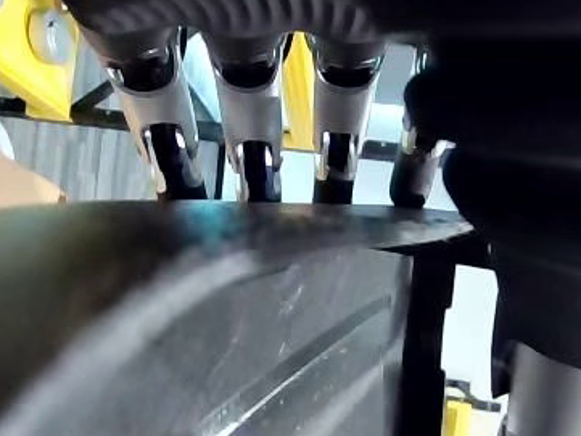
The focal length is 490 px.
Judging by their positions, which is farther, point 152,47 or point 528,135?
point 152,47

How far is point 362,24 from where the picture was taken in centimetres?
7.5

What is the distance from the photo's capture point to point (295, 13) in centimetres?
7.9

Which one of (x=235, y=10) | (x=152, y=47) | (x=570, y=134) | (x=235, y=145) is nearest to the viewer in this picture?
(x=570, y=134)

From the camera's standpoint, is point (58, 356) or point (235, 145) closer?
point (58, 356)

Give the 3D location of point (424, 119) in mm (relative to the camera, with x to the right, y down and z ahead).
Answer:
(21, -15, 76)

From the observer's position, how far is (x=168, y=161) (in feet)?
0.49

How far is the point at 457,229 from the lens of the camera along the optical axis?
0.449 ft

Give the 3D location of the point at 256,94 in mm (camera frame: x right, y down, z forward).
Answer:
(-9, -34, 143)

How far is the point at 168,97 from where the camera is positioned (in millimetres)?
136

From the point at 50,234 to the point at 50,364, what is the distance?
28mm

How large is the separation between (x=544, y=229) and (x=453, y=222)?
7.1 cm

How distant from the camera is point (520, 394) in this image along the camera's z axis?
10.7cm

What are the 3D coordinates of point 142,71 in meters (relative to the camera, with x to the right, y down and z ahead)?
(-0.034, -0.034, 0.123)

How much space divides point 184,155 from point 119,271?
0.260 feet

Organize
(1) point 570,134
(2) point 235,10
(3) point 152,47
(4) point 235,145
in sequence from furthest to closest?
1. (4) point 235,145
2. (3) point 152,47
3. (2) point 235,10
4. (1) point 570,134

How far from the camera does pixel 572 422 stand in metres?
0.10

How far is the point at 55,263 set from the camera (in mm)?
79

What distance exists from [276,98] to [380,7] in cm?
8.5

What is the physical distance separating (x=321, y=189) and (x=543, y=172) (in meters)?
0.11

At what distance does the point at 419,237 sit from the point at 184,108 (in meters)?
0.07

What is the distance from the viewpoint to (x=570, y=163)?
0.06m
